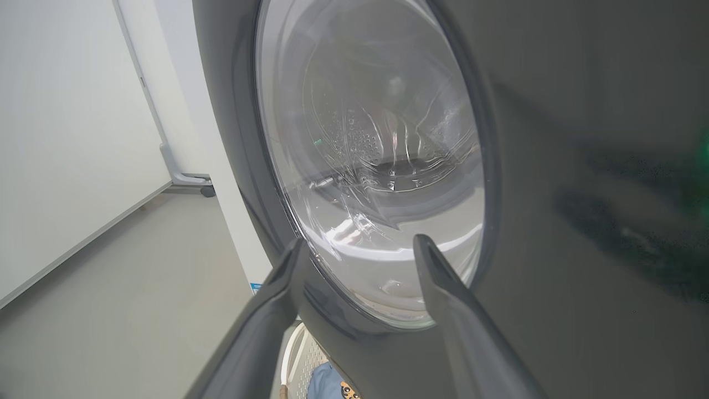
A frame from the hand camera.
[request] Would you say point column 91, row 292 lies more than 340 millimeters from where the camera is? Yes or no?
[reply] Yes.
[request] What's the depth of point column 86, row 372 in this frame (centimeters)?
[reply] 54.3 centimeters from the camera.
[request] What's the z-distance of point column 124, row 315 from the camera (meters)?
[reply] About 0.667 meters.
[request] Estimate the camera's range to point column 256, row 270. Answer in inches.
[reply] It's 22.1 inches away.
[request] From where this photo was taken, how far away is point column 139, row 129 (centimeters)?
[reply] Around 101.1 centimeters.
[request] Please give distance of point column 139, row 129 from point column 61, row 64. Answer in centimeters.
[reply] 30.2 centimeters
